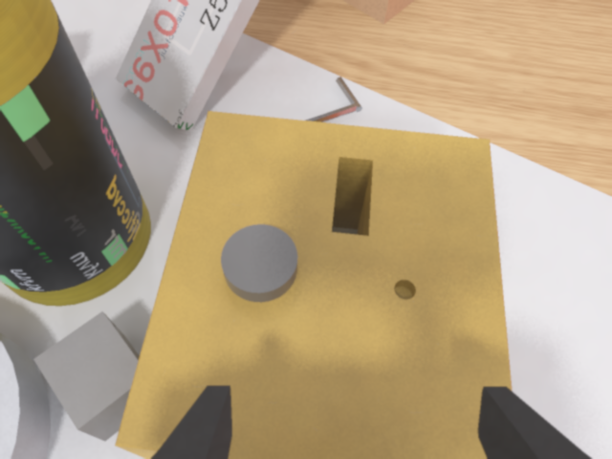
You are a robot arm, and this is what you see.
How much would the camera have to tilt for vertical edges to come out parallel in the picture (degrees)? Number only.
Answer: 60
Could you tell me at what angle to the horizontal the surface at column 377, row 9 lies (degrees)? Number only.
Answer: 90
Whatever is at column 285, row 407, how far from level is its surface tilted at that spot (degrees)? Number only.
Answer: 0
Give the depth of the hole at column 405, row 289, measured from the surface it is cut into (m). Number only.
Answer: 0.005
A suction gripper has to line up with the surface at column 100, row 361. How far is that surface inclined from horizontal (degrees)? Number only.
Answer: 0
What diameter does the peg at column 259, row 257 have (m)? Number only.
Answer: 0.023
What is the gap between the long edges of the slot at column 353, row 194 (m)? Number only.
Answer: 0.012
